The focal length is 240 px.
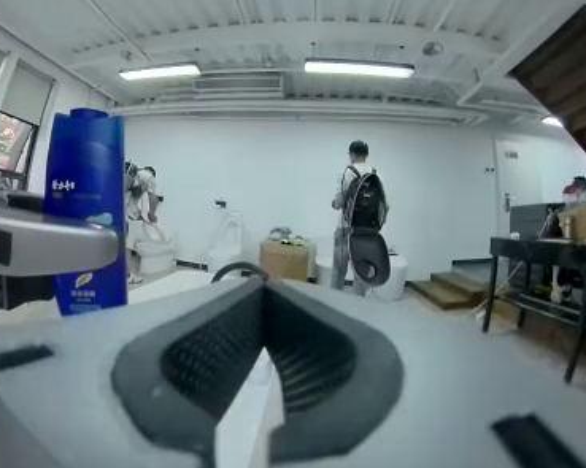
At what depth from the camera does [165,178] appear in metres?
3.350

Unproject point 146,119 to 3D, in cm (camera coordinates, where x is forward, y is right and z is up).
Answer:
(325.7, -244.9, 179.5)

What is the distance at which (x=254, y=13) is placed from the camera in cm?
154.3

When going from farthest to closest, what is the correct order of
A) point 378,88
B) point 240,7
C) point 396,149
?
point 396,149, point 378,88, point 240,7

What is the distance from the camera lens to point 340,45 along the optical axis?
1.973m

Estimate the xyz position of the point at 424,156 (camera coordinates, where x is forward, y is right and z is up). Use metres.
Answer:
(3.148, 1.926, 1.025)

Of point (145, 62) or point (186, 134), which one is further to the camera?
point (186, 134)

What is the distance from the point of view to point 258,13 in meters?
1.543

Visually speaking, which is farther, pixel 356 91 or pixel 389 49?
pixel 356 91

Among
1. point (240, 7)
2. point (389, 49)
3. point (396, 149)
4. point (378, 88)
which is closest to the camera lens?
point (240, 7)

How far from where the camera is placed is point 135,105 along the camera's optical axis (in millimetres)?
2871

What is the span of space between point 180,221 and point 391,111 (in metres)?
3.376

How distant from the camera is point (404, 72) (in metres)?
1.905

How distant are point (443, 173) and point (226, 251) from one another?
127.10 inches

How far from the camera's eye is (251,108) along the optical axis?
2847 millimetres

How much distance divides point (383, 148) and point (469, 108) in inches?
53.00

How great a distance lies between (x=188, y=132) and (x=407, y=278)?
152.97 inches

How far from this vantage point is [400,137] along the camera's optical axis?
10.267 ft

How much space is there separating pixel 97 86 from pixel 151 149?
1301 millimetres

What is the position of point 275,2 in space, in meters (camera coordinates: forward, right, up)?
(1.411, -0.110, 1.914)

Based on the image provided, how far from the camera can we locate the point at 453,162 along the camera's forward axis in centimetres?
313.9

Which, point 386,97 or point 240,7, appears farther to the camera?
point 386,97

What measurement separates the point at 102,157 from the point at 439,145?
12.954 ft
